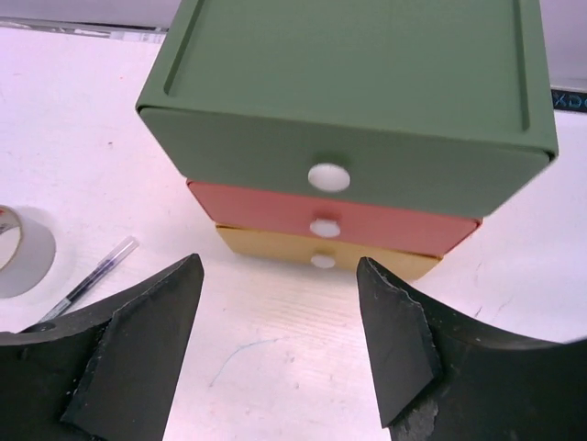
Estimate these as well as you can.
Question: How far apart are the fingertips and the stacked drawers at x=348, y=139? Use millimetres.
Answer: 64 mm.

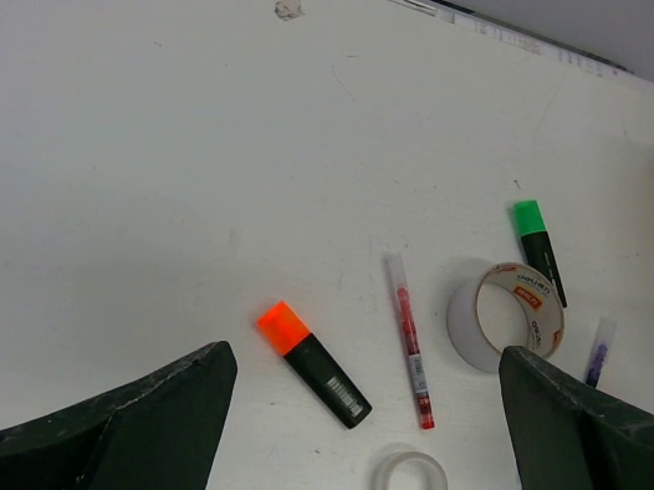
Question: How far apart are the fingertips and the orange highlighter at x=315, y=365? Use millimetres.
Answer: 209 mm.

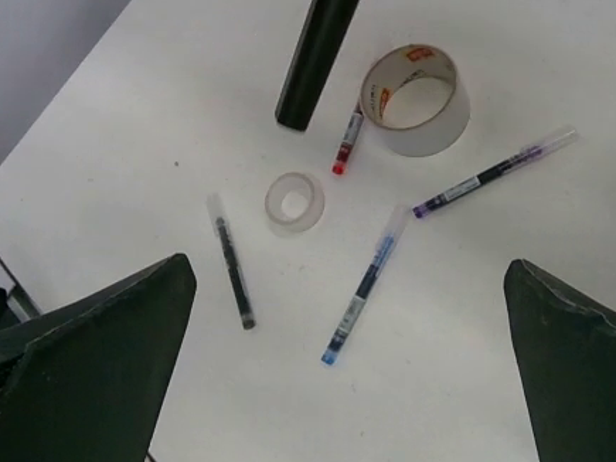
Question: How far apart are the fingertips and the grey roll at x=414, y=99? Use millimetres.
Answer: 371 mm.

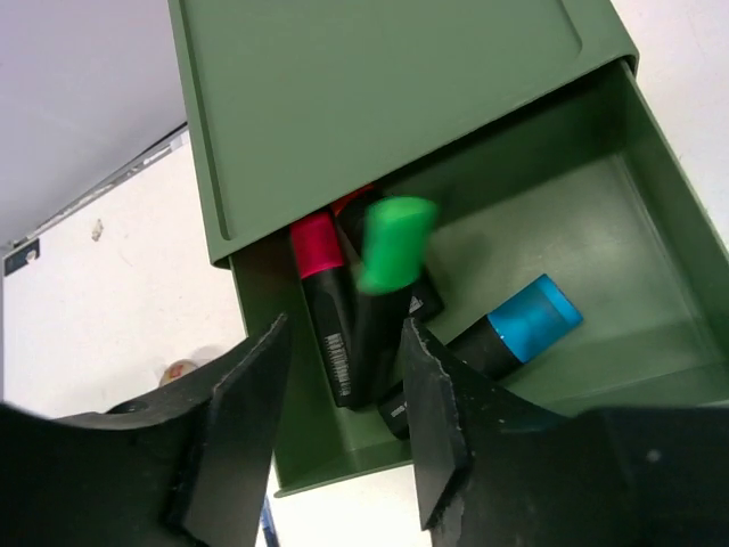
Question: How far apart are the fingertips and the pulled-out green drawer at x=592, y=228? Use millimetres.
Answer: 124 mm.

